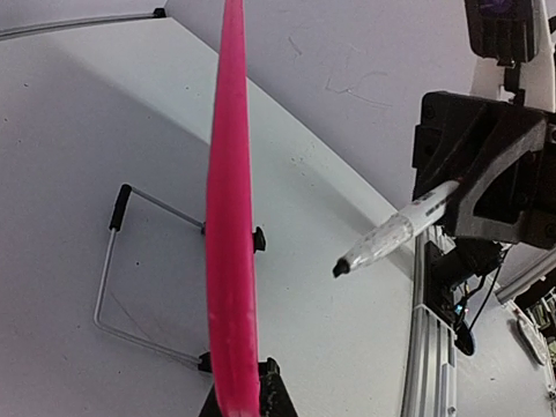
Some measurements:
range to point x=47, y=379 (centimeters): 23.0
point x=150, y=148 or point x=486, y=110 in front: point x=486, y=110
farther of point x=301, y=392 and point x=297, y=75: point x=297, y=75
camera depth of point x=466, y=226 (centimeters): 14.3
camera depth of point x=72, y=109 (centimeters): 41.4
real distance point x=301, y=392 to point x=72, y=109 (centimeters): 40.6
